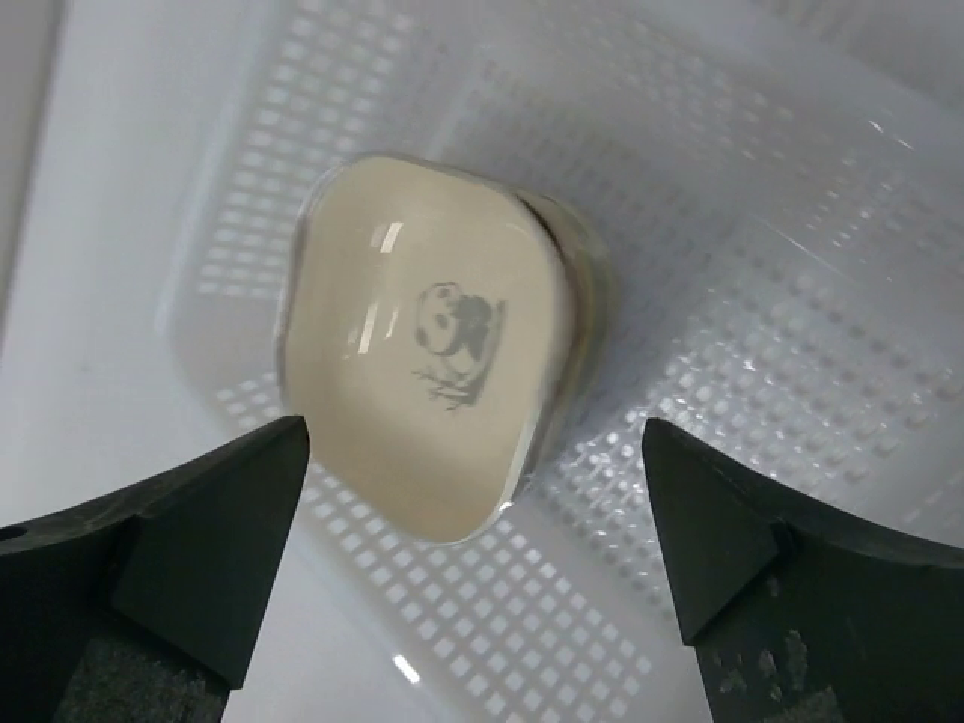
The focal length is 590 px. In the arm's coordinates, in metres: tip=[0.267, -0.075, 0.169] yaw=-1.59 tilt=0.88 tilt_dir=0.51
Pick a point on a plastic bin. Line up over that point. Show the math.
Plastic bin: at (784, 302)
Spot straight below the gripper: (654, 359)
Gap right in the image ≈ 0.054 m
Gap up in the image ≈ 0.029 m
Image right, in the arm's axes = (cos(yaw), sin(yaw)) = (cos(-1.59), sin(-1.59)) = (-0.019, -1.000)
Image up, in the arm's axes = (-sin(yaw), cos(yaw)) = (1.000, -0.019)
Move = gap right × image right + gap up × image up = 0.054 × (-0.019, -1.000) + 0.029 × (1.000, -0.019) = (0.028, -0.055) m
New position = tip + move = (0.267, -0.075) + (0.028, -0.055) = (0.295, -0.130) m
Distance to move = √(0.028² + (-0.055)²) = 0.062 m
Lined up to begin with (within 0.02 m)? 0.062 ≥ 0.02, so no
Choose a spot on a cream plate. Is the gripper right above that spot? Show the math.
Cream plate: at (430, 362)
Spot straight below the gripper: (654, 359)
Gap right in the image ≈ -0.087 m
Gap up in the image ≈ -0.002 m
Image right, in the arm's axes = (cos(yaw), sin(yaw)) = (cos(-1.59), sin(-1.59)) = (-0.019, -1.000)
Image up, in the arm's axes = (-sin(yaw), cos(yaw)) = (1.000, -0.019)
Move = gap right × image right + gap up × image up = -0.087 × (-0.019, -1.000) + (-0.002) × (1.000, -0.019) = (0.000, 0.087) m
New position = tip + move = (0.267, -0.075) + (0.000, 0.087) = (0.267, 0.012) m
Distance to move = √(0.000² + 0.087²) = 0.087 m
Lined up (within 0.02 m)? 0.087 ≥ 0.02, so no
